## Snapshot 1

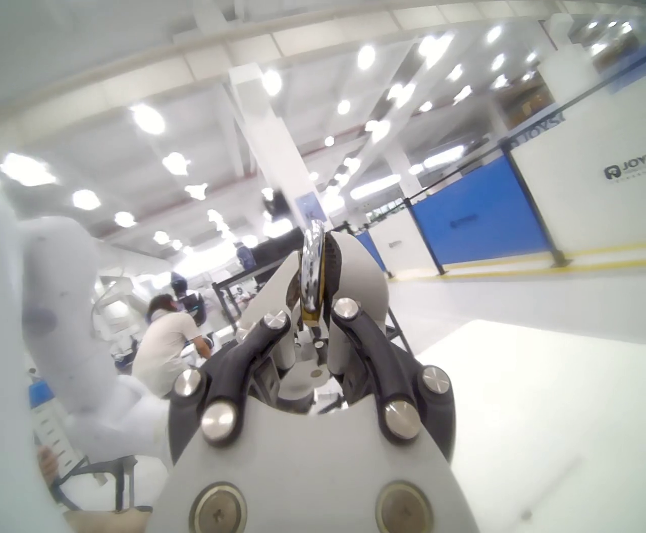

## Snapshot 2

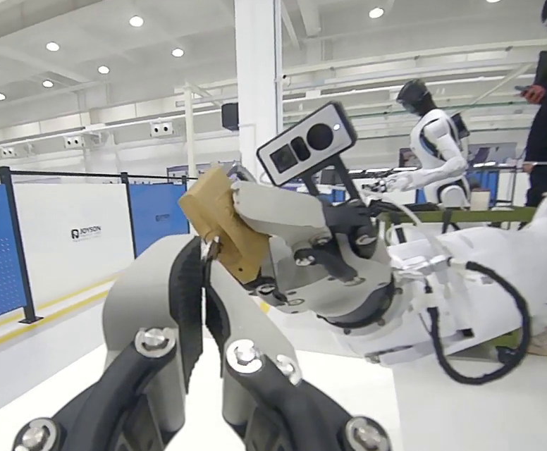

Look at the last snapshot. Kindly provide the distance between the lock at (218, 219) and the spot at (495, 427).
Just about 1.76 meters.
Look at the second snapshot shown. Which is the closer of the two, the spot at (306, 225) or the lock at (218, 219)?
I'd say the lock at (218, 219).
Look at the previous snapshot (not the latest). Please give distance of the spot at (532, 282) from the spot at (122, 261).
Around 6.69 meters, point to point.
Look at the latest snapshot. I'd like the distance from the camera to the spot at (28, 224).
Close to 2.30 meters.
